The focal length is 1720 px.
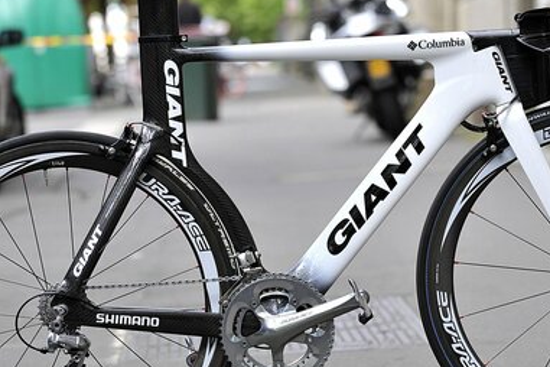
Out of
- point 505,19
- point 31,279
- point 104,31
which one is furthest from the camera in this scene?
point 104,31

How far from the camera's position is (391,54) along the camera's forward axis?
13.8 ft

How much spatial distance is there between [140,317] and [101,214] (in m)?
0.29

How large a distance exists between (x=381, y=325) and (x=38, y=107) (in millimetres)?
23127

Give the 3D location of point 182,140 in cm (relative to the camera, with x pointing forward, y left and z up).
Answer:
(424, 23, 10)

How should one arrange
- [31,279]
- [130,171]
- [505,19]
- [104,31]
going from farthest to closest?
[104,31], [505,19], [31,279], [130,171]

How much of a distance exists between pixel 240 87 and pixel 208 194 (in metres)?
33.6

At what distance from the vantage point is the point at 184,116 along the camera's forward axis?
168 inches

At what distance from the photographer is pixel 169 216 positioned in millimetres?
4226

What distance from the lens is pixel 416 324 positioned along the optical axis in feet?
21.9

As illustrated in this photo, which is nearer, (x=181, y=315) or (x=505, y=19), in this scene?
(x=181, y=315)

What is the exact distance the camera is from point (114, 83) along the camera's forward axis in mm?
33744

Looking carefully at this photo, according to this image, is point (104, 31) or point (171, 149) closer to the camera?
point (171, 149)

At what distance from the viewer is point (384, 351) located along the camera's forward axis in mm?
6113

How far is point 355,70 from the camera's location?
1780cm

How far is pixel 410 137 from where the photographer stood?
4.27 m

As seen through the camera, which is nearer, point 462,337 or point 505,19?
point 462,337

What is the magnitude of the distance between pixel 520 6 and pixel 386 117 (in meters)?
2.35

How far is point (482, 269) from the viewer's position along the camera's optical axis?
24.8ft

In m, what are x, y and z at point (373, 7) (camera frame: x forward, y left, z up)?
(18.01, -1.03, 1.84)

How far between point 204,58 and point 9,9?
2585 cm

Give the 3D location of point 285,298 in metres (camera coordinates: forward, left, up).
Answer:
(4.19, -0.02, -0.28)

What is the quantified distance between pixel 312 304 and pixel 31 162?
0.76m
